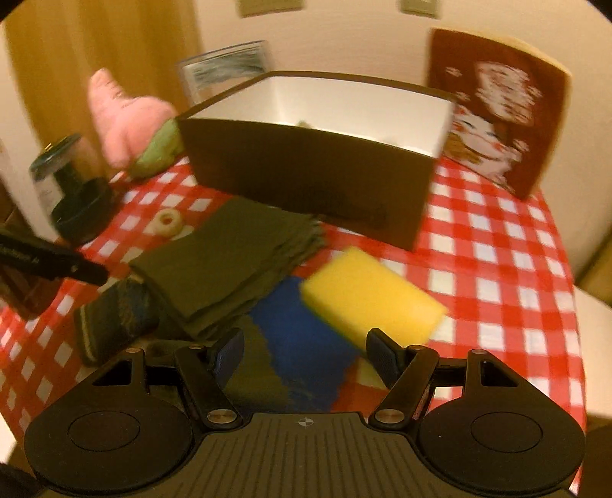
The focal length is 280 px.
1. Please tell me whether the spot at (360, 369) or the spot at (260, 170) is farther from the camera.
the spot at (260, 170)
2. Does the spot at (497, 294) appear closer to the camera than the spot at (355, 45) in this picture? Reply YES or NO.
YES
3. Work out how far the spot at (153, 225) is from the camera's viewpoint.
around 35.7 centimeters
